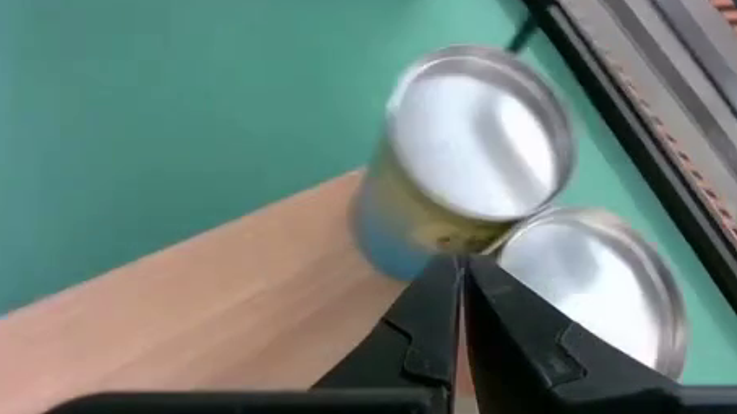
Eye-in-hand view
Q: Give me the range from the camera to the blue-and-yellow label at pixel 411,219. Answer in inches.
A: The blue-and-yellow label at pixel 411,219 sits 7 inches from the camera.
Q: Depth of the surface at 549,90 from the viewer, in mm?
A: Relative to the camera, the surface at 549,90 sits at a depth of 179 millimetres.
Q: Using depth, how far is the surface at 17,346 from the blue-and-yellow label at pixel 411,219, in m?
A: From the surface at 17,346 to the blue-and-yellow label at pixel 411,219 it is 0.16 metres.
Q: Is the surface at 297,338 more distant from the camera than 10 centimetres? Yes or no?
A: yes
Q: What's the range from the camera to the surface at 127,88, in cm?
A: The depth of the surface at 127,88 is 30 centimetres.
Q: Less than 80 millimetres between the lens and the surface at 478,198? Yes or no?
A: no
